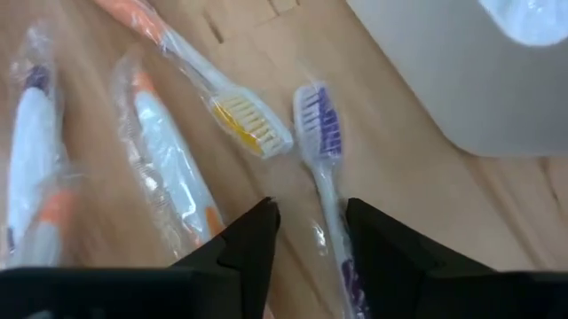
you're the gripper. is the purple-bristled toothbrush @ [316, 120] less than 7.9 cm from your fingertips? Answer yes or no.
yes
